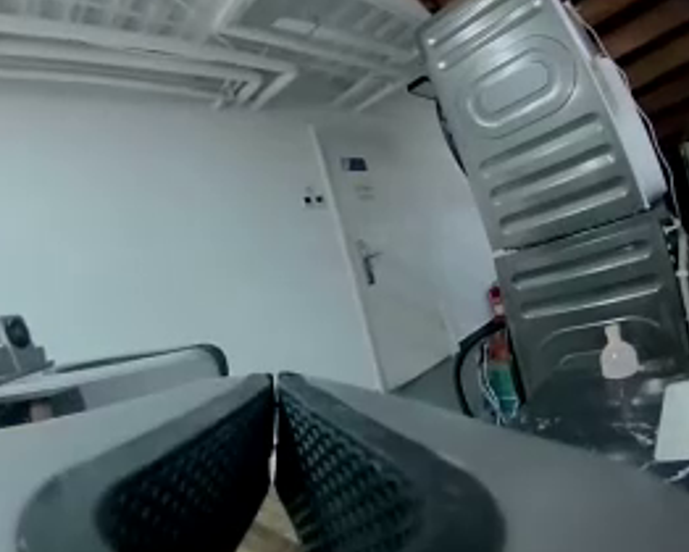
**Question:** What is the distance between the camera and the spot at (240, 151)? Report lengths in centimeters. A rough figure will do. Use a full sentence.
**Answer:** The spot at (240, 151) appears at a camera distance of 241 centimeters.

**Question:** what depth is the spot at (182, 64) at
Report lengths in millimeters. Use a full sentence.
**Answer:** Measured from the camera, the spot at (182, 64) is 1871 millimeters away.

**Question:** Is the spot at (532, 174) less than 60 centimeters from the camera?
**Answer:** no

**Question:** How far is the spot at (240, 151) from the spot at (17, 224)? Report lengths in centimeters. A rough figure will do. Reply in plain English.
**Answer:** Straight-line distance, the spot at (240, 151) to the spot at (17, 224): 140 centimeters.

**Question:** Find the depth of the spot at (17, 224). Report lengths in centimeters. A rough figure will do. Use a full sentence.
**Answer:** The estimated depth of the spot at (17, 224) from the camera is 147 centimeters.

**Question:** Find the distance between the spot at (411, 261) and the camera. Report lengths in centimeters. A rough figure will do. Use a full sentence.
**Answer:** The distance from the camera to the spot at (411, 261) is 332 centimeters.

